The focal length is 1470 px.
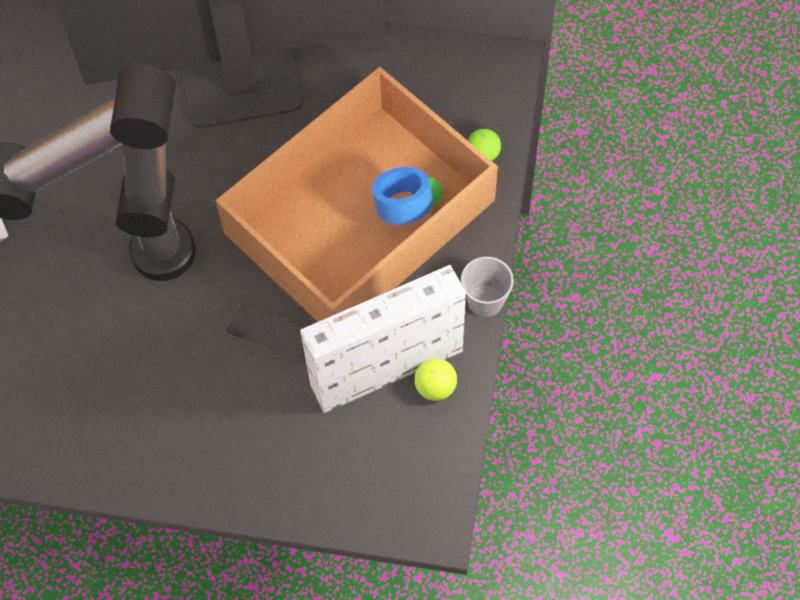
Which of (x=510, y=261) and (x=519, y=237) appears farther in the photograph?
(x=519, y=237)

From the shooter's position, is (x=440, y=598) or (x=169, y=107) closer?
(x=169, y=107)

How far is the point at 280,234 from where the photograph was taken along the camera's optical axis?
2.674 metres

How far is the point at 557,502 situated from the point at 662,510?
225 millimetres

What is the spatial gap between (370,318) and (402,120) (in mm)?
554

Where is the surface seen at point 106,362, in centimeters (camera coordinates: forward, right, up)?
(257.2, -51.4, -10.9)

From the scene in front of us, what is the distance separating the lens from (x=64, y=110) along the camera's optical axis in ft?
9.201

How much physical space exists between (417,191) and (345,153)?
23.7cm

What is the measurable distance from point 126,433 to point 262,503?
27.0 centimetres

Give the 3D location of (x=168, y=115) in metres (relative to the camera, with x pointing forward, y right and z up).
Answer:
(2.213, -0.349, 0.278)

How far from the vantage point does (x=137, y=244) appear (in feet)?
8.642

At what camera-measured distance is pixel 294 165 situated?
105.67 inches

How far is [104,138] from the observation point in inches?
88.43

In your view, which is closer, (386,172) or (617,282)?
(386,172)

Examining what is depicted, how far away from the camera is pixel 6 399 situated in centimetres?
254.4

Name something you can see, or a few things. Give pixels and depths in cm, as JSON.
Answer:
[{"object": "box", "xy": [384, 338], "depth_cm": 237.0}, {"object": "cup", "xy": [486, 285], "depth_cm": 262.0}]

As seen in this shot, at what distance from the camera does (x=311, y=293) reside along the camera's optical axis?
2.506m

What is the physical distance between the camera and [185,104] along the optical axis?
9.205 feet
